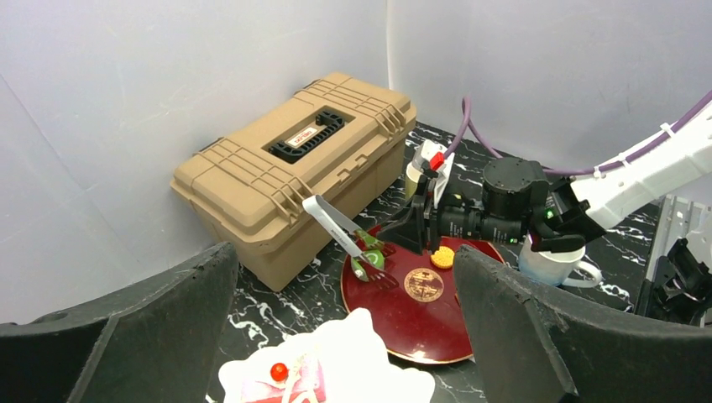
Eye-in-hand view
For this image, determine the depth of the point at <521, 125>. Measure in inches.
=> 34.6 in
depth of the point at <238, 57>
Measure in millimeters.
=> 670 mm
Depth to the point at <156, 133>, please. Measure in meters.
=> 0.603 m
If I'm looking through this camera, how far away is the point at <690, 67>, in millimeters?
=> 622 mm
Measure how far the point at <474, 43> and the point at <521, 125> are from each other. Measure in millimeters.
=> 227 mm
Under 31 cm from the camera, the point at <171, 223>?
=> No
